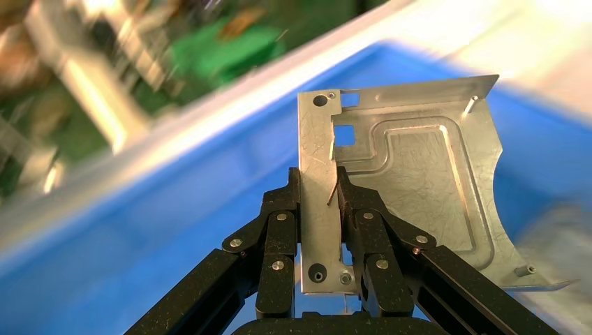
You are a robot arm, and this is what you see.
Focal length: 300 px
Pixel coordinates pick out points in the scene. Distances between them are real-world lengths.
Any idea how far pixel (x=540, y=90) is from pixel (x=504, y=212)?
~22.6 cm
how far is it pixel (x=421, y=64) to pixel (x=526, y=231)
~18.7 cm
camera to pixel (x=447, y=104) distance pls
~19.3 cm
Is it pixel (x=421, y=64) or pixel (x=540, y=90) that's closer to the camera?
pixel (x=421, y=64)
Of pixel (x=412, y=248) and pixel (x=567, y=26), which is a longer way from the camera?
pixel (x=567, y=26)
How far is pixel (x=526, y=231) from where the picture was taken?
~25.9 cm
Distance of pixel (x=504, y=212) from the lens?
~27.1 cm
